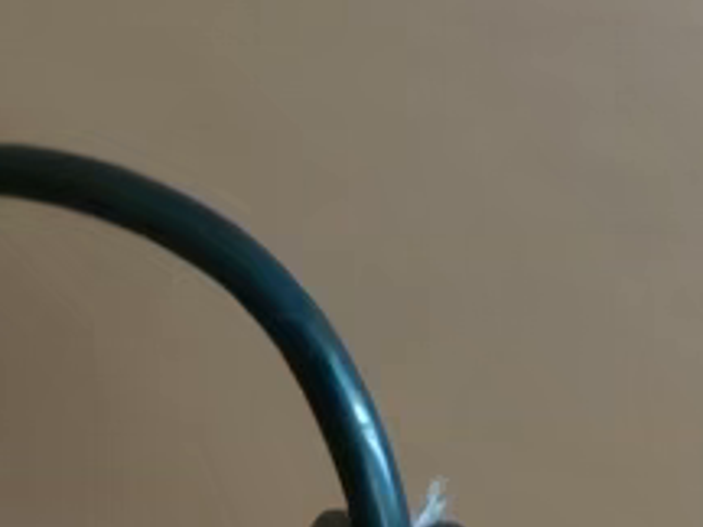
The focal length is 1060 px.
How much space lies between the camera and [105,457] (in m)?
0.320

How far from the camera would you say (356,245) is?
283 millimetres

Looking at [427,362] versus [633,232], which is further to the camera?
[427,362]

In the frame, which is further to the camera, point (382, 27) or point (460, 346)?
point (460, 346)

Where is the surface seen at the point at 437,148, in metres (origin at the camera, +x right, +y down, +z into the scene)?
(0.022, -0.030, 0.269)

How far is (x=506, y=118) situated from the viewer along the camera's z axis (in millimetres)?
262

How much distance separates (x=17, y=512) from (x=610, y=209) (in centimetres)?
20.3

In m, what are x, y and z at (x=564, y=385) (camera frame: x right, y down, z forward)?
(0.058, 0.032, 0.285)

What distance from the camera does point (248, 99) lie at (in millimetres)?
274

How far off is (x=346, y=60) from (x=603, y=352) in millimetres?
102

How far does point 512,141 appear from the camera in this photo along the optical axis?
0.867 ft

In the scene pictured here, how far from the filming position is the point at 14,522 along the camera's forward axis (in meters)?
0.338

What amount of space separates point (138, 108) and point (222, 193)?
3.1 cm

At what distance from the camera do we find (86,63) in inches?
10.95

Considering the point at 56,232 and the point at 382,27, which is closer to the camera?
the point at 382,27

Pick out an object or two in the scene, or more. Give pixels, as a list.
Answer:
- separate black cable [17, 180]

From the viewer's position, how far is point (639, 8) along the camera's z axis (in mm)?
244

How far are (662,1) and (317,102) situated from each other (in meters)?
0.089
